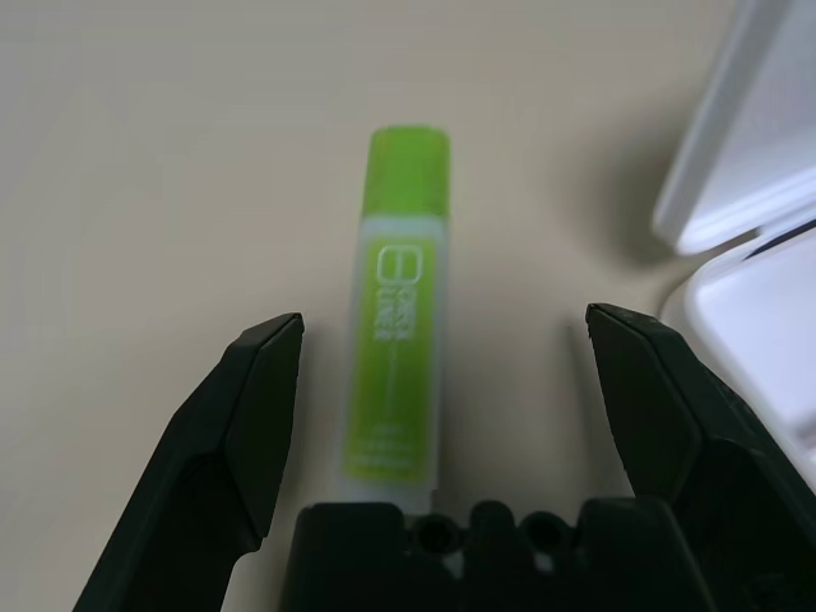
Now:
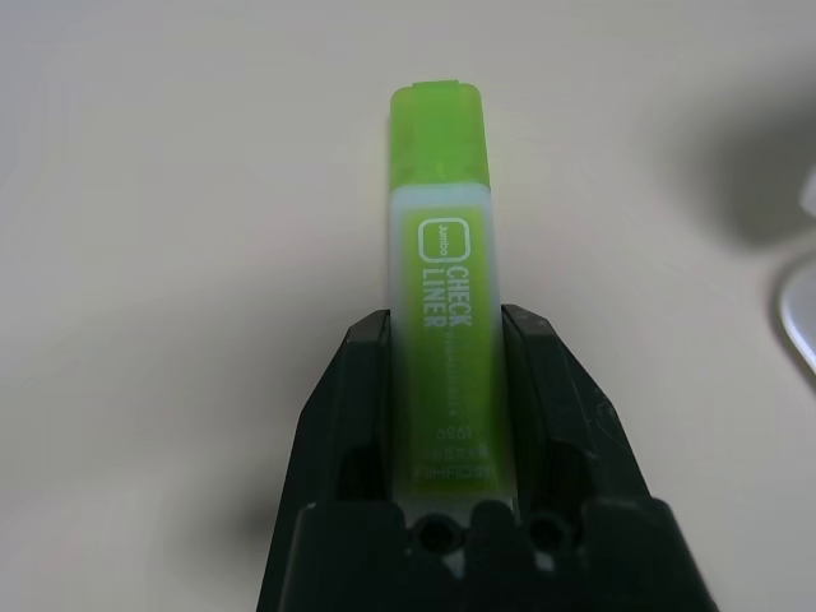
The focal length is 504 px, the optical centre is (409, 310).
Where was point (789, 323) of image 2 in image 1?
hidden
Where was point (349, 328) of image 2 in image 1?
moved
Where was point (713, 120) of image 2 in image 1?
[607, 148]
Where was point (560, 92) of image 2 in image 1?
[465, 133]
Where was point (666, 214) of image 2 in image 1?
[560, 240]
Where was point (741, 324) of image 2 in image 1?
hidden
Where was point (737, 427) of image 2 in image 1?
hidden
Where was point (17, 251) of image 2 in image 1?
out of view
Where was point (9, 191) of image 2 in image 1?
out of view
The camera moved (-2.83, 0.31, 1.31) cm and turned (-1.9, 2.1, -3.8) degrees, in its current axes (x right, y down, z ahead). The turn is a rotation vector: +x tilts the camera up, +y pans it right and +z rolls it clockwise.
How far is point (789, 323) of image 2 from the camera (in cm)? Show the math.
In image 1: hidden, so can't triangulate
Depth by eye ≈ 12.0 cm
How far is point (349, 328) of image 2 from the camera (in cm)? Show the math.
In image 1: it moved, so can't triangulate
Depth by eye ≈ 11.2 cm
